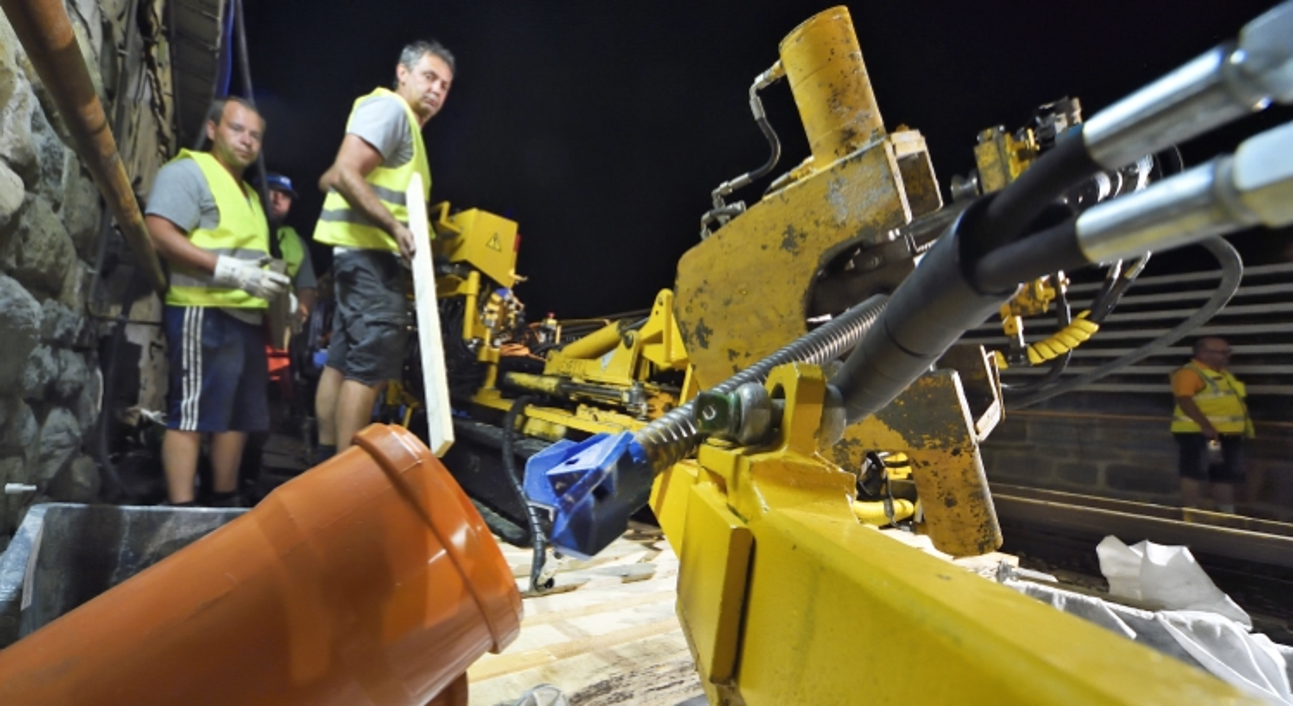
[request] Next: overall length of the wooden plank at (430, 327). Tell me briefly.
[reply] 0.89 m.
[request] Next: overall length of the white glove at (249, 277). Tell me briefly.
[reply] 0.26 m.
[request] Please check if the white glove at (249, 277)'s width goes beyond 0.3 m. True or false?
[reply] false
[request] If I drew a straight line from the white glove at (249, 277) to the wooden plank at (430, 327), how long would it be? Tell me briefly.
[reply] It's about 0.75 m.
